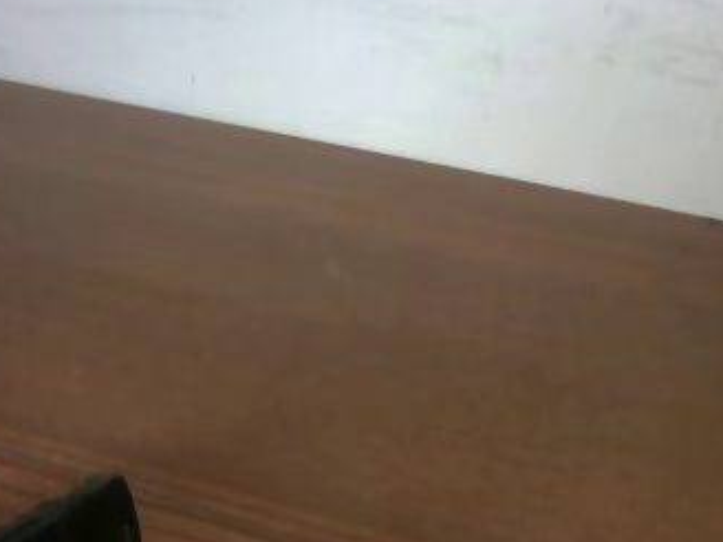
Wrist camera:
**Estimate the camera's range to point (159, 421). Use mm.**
Maybe 354 mm.

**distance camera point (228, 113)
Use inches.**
Around 26.5 in.

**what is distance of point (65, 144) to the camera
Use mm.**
It's 617 mm away.

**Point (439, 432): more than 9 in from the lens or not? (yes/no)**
Yes.

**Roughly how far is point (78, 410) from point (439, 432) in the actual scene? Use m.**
Somewhere around 0.168 m.

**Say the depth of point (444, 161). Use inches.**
24.9 in or so.

